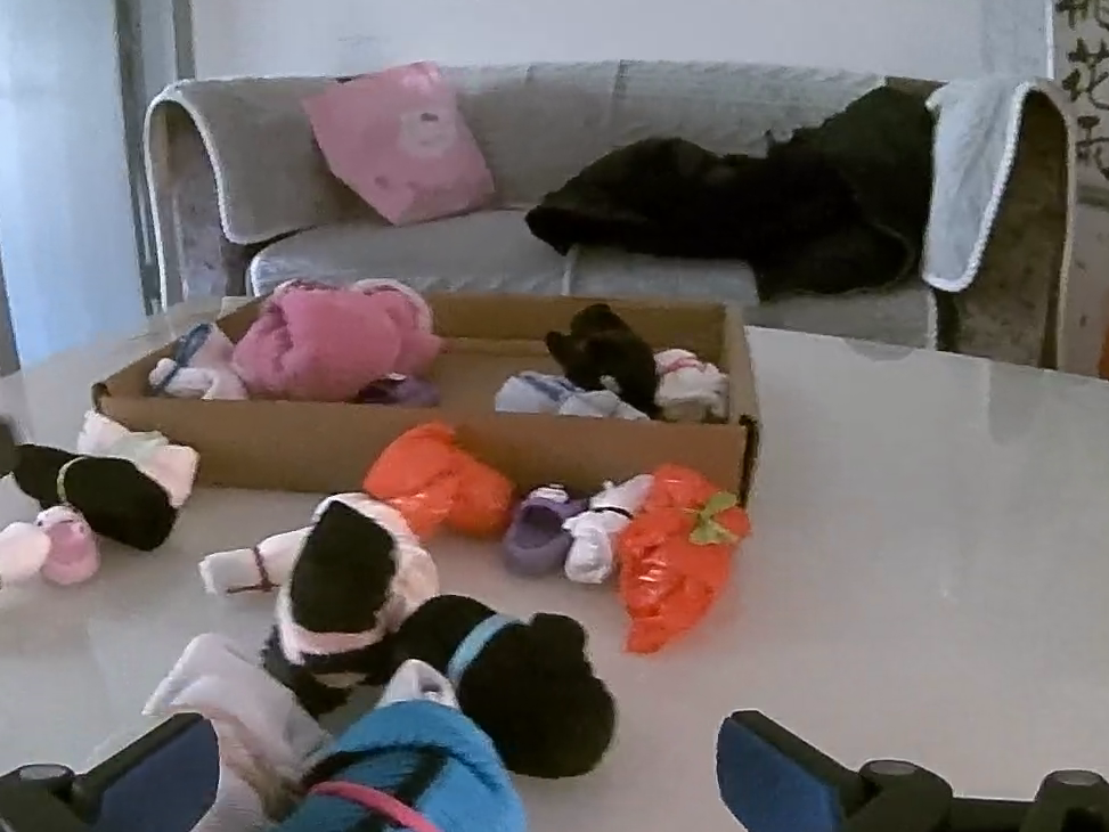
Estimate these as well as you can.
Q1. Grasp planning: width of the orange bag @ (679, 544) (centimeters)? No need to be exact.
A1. My estimate is 4cm.

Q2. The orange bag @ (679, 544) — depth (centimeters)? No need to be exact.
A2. Its depth is about 28cm.

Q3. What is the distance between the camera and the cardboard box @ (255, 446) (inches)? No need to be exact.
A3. The camera is 15in from the cardboard box @ (255, 446).

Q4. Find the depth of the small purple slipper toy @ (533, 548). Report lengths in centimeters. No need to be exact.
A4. Somewhere near 32cm.

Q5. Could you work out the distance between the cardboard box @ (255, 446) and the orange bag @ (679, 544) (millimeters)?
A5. Roughly 204mm.

